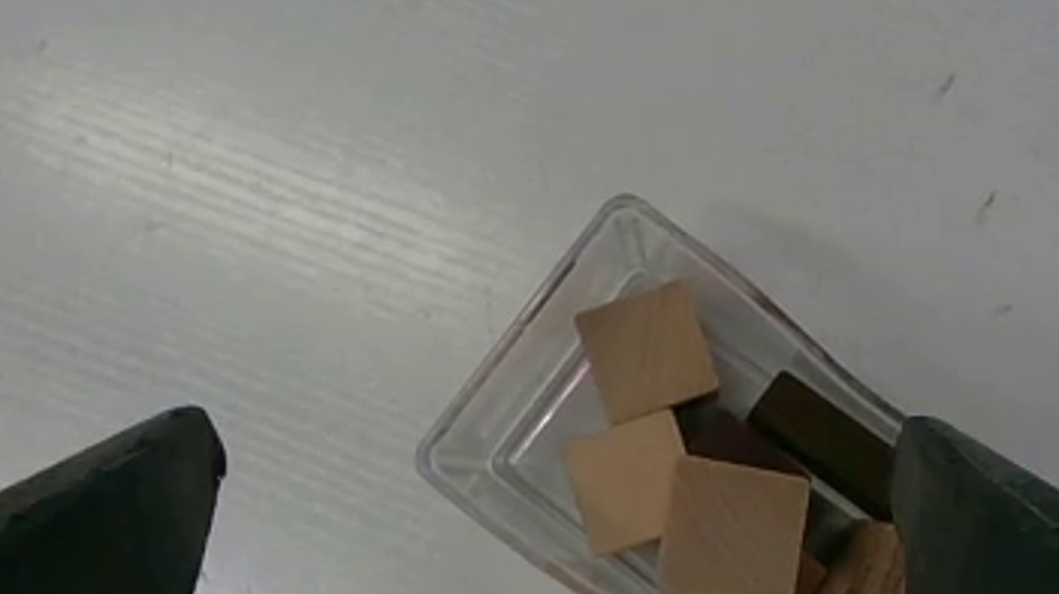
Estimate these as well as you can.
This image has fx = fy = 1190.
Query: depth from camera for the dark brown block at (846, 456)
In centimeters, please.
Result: About 29.1 centimeters from the camera.
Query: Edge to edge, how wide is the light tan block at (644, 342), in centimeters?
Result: It's about 3.0 centimeters across.
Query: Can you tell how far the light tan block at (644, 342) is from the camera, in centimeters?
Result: 30.2 centimeters from the camera.
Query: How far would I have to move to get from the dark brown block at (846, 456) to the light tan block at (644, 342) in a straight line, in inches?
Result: Close to 2.3 inches.
